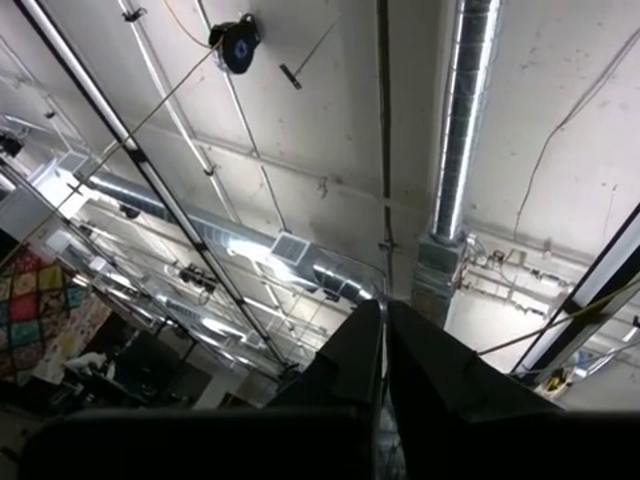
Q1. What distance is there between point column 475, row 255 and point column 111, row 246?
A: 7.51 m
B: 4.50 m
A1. B

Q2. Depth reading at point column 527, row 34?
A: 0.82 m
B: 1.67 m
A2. B

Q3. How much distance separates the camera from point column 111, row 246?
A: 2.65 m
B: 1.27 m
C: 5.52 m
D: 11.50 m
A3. C

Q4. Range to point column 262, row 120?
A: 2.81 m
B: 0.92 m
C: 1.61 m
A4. A

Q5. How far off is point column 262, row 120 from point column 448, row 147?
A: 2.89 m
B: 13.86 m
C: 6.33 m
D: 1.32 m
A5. D

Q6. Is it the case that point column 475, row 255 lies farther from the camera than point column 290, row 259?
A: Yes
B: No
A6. B

